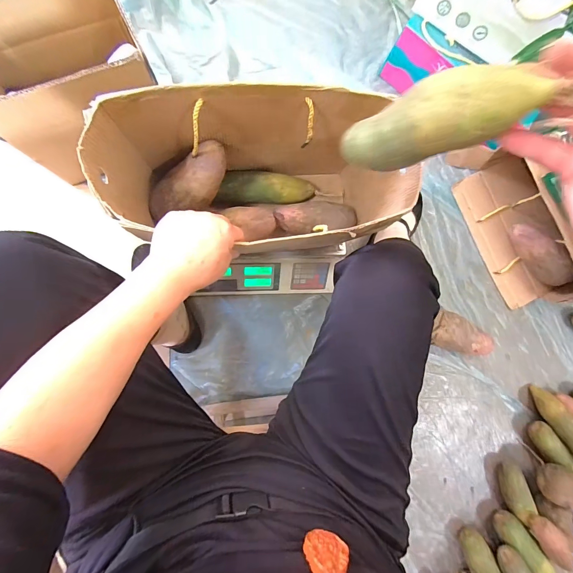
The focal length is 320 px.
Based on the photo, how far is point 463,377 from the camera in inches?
29.99

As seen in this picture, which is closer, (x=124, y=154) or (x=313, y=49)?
(x=124, y=154)

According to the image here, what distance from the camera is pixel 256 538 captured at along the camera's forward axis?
0.262m

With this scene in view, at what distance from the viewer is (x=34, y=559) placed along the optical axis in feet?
0.614

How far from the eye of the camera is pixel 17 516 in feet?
0.601

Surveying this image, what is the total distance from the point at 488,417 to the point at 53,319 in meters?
0.891

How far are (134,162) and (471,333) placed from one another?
0.725 metres

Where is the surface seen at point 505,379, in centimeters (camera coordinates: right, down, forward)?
(53.8, 22.8, 77.7)

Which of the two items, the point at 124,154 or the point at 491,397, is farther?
the point at 491,397

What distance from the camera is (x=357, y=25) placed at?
0.798m

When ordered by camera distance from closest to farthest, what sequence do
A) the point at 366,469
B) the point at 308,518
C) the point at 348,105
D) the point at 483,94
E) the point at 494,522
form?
1. the point at 483,94
2. the point at 308,518
3. the point at 366,469
4. the point at 348,105
5. the point at 494,522

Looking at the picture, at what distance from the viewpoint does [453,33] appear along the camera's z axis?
65.0 cm

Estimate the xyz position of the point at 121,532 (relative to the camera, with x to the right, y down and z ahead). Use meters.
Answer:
(-0.157, 0.235, 0.302)

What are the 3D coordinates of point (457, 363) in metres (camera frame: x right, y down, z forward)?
(0.413, 0.186, 0.764)

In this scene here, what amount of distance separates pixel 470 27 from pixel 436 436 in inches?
34.33

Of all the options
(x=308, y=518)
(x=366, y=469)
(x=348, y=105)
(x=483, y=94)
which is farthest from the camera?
(x=348, y=105)

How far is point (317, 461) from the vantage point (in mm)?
363

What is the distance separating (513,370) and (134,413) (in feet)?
2.777

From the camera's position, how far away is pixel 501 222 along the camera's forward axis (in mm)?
783

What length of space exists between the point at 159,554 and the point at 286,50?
962 mm

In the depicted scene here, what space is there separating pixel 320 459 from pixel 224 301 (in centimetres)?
41.0

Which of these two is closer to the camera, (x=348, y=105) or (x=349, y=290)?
(x=349, y=290)

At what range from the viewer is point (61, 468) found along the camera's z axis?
23.5 cm
